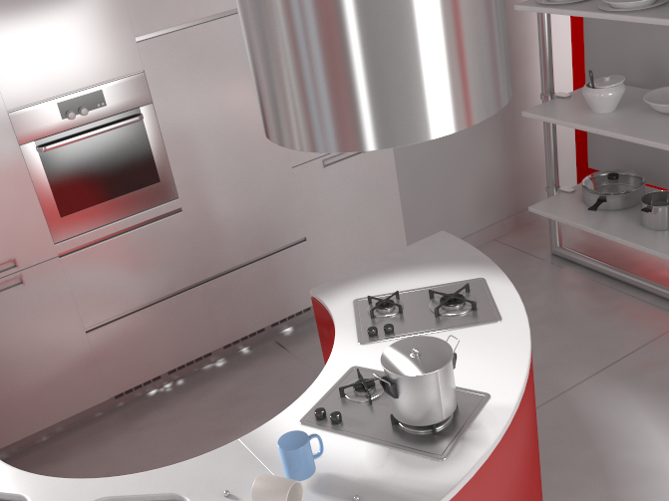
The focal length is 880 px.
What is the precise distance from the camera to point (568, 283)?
4626 millimetres

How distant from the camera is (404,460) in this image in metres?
2.22

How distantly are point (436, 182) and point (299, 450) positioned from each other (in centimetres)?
295

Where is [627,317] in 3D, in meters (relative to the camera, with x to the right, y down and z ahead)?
(1.41, 0.32, 4.24)

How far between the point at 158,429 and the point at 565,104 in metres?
2.50

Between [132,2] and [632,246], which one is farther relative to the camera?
[632,246]

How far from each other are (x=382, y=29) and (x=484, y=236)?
338cm

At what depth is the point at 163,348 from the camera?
14.0 ft

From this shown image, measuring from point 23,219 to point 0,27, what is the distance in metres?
0.78

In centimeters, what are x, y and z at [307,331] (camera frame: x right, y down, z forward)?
(-14, 43, 464)

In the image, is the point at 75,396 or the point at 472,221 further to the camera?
the point at 472,221

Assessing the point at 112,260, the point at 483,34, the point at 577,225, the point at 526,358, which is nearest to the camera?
the point at 483,34

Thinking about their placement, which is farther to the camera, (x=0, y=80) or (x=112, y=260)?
(x=112, y=260)

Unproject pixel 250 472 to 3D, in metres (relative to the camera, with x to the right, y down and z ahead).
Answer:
(-0.22, 0.58, 2.28)

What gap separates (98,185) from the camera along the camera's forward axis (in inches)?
153

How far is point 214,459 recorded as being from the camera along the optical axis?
7.72 feet

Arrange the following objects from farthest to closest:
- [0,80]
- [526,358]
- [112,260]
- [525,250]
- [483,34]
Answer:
1. [525,250]
2. [112,260]
3. [0,80]
4. [526,358]
5. [483,34]

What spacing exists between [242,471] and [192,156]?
2091 millimetres

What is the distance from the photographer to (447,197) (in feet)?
16.3

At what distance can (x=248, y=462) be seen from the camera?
2318 mm

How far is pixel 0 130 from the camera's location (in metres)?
3.59

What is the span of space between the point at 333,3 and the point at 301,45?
12 cm

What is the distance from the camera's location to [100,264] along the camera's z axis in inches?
157
